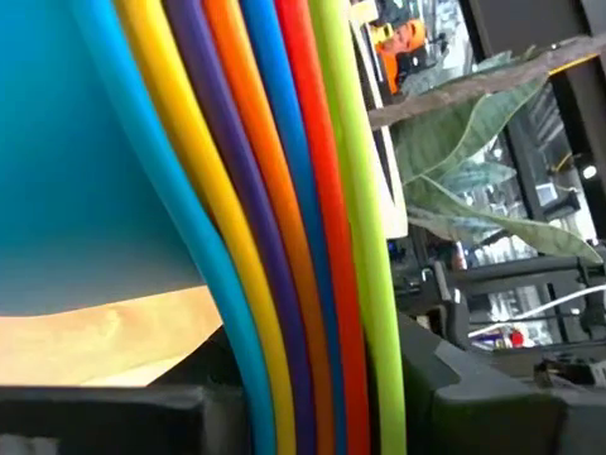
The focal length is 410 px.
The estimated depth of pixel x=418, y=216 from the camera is 298 mm.
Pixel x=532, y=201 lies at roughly 3123 mm from the camera.
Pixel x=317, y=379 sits 66 mm from the camera.
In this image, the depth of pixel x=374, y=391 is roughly 65 mm.
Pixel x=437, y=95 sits 206 mm from the camera.
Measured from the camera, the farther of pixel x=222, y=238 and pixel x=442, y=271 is pixel x=442, y=271.
